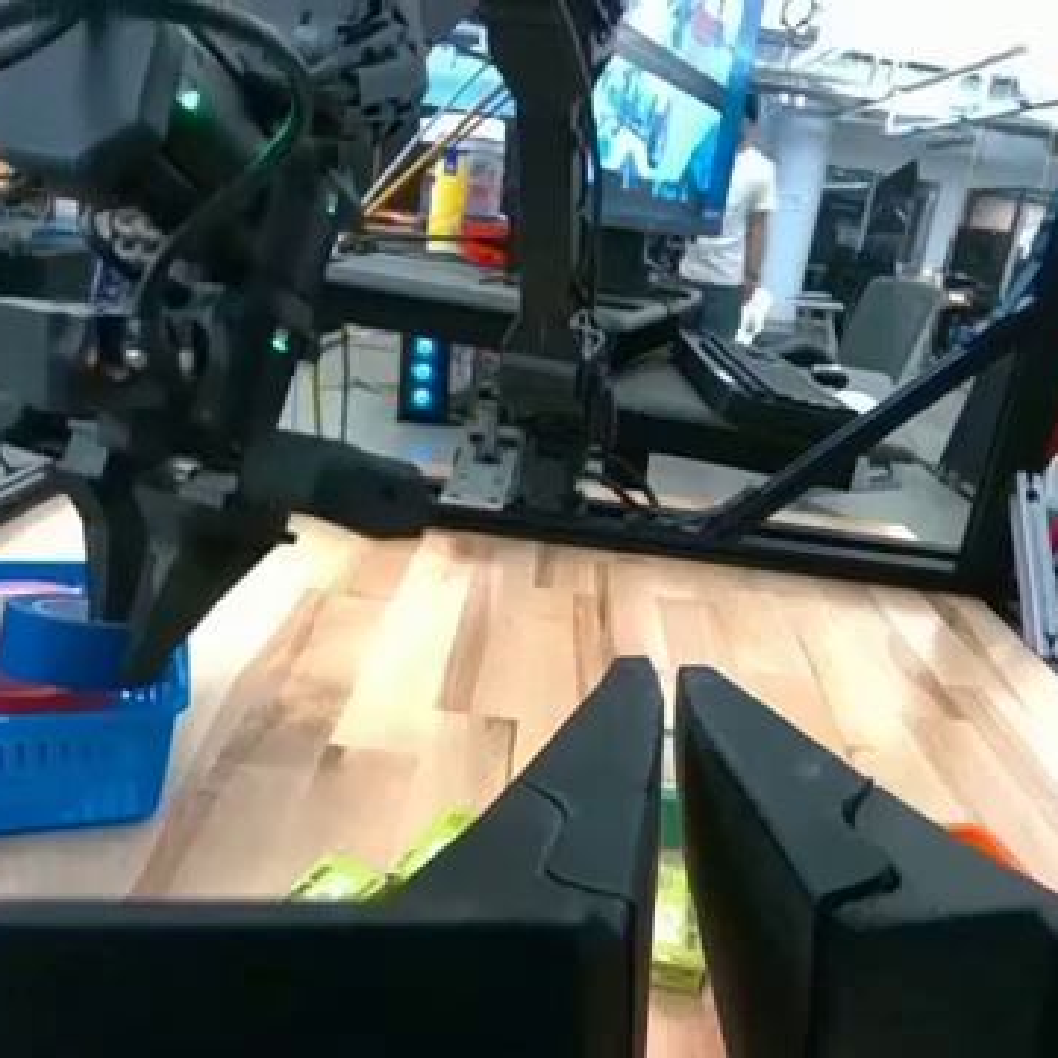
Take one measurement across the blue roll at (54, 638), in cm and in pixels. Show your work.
True size ≈ 4.6 cm
Endpoints: (2, 630), (127, 651)
Size in pixels = √((127 - 2)² + (651 - 630)²) = 127 px
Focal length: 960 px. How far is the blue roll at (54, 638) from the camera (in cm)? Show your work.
Depth = focal length × true size / size in pixels = 960 × 4.6 / 127 = 34.8 cm
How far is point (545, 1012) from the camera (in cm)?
3.6
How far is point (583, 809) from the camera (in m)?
0.07
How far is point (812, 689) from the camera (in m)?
0.64
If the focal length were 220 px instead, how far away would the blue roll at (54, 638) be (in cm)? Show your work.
Depth = focal length × true size / size in pixels = 220 × 4.6 / 127 = 8.0 cm
